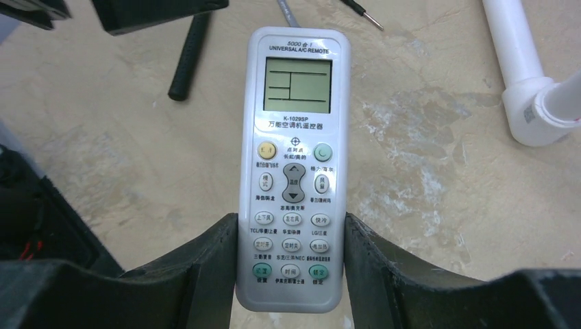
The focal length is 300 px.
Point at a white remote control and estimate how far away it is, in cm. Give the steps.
Position in the image: (295, 138)
Edge pixels: (287, 311), (300, 28)
Size in the image = sqrt((300 - 287)**2 + (311 - 28)**2) = 283 px
Actual size ~ 12.8 cm
Distance from the camera = focal length * actual size / size in the image = 300 * 12.8 / 283 = 13.6 cm
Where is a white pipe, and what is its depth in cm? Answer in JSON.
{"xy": [543, 111], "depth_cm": 19.6}
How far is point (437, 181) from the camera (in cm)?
24.7
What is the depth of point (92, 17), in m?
0.393
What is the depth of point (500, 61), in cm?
24.7
